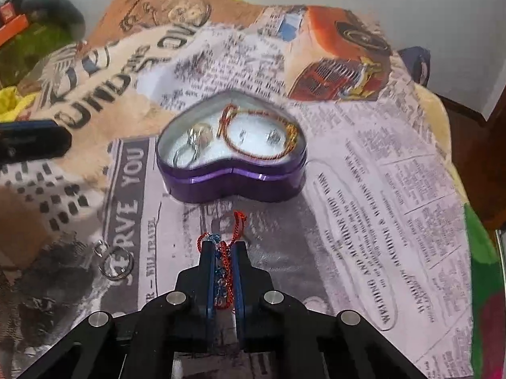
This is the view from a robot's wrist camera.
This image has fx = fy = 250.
> Please work out how wide the tin is.
99 mm.
